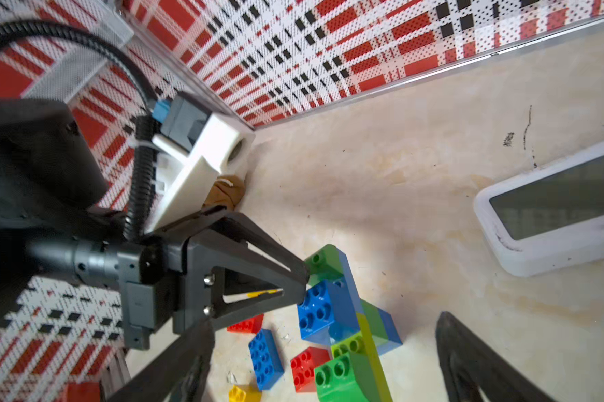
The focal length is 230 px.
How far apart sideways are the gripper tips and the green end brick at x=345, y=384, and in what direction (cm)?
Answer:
1.5 cm right
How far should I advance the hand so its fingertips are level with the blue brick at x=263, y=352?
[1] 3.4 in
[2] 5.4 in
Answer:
2
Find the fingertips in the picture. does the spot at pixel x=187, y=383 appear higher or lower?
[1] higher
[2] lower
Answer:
2
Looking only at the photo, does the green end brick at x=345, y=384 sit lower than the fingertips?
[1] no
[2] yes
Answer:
2
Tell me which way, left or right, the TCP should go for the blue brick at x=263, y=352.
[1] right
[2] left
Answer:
2
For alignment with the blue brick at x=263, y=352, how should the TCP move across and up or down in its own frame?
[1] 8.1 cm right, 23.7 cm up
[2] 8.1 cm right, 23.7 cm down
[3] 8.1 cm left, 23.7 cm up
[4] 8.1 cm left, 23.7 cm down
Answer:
4
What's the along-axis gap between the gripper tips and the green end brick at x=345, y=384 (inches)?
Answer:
0.7 in
